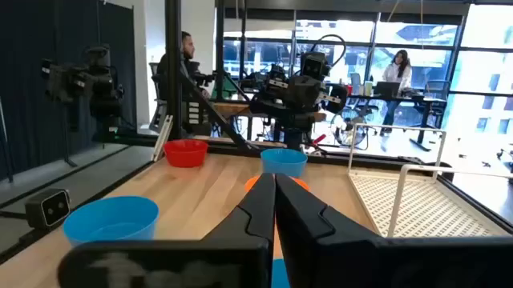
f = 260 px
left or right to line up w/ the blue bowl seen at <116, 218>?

Left

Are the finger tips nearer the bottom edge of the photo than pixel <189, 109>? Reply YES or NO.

YES

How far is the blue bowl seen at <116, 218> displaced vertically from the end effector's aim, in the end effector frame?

Down 199 millimeters

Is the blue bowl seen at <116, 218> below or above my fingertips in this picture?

Below

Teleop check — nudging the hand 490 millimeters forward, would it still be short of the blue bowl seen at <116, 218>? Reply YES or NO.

NO

